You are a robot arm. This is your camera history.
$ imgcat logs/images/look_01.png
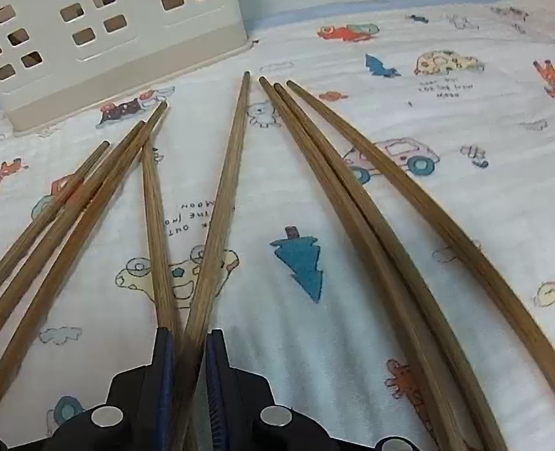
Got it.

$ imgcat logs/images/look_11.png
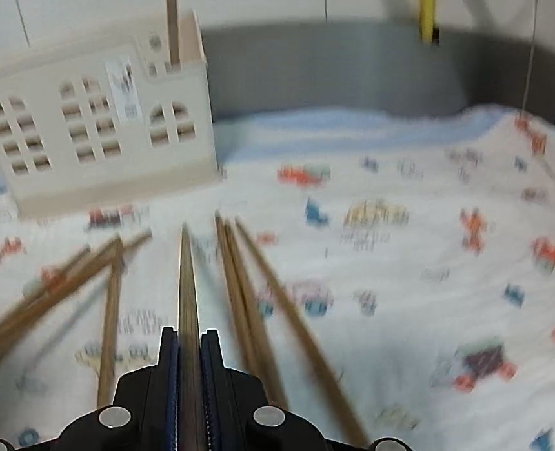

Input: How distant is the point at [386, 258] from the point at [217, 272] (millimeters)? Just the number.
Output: 116
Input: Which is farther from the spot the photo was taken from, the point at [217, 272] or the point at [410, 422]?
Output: point at [217, 272]
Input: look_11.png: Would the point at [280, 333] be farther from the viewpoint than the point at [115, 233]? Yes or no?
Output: No
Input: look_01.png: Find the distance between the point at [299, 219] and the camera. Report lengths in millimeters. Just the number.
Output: 164
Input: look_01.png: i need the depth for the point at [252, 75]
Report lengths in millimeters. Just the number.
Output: 242
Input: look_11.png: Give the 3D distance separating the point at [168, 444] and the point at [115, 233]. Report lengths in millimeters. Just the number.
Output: 248
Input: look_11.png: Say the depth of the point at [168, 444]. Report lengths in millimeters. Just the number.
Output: 68
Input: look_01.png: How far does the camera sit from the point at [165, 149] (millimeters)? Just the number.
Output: 204
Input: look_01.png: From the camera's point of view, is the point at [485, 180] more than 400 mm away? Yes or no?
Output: No
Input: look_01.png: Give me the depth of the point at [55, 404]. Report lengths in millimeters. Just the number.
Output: 120
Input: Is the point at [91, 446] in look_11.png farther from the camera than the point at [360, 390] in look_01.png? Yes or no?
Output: No
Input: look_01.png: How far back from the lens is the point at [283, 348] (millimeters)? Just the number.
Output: 130
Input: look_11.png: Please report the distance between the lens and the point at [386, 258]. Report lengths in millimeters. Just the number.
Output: 269
